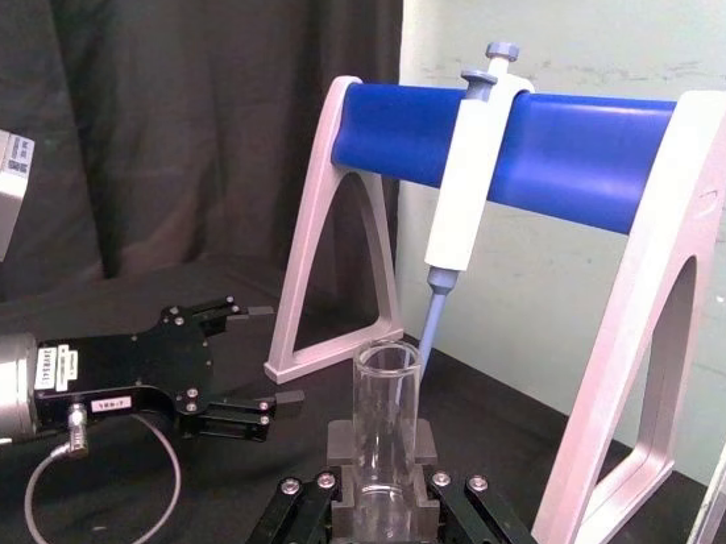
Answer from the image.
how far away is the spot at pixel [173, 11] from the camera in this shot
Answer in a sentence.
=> The spot at pixel [173, 11] has a depth from the camera of 25.2 inches.
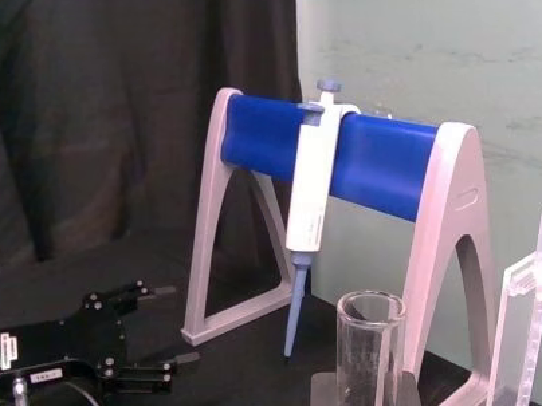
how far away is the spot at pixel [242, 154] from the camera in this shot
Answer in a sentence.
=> The spot at pixel [242, 154] has a depth from the camera of 21.1 inches.
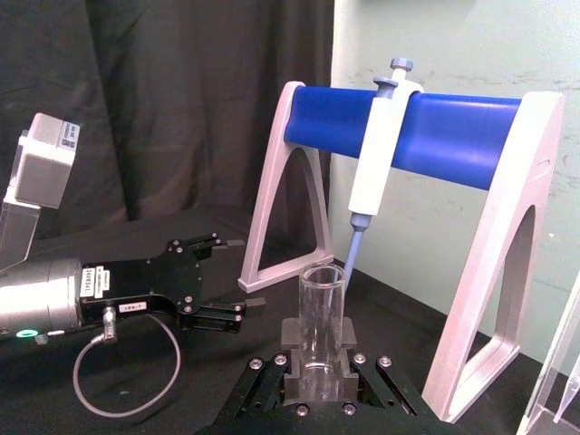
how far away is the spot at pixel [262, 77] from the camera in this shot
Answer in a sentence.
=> The spot at pixel [262, 77] has a depth from the camera of 29.9 inches.
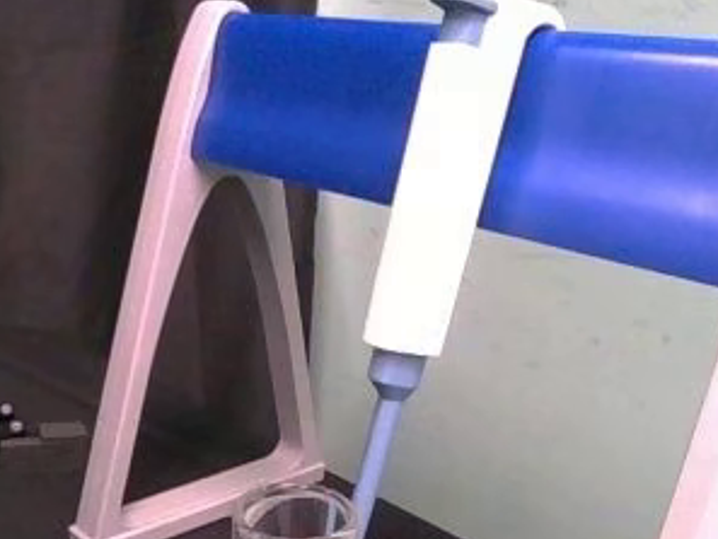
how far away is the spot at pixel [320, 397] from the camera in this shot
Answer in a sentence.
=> The spot at pixel [320, 397] has a depth from the camera of 40.5 inches.
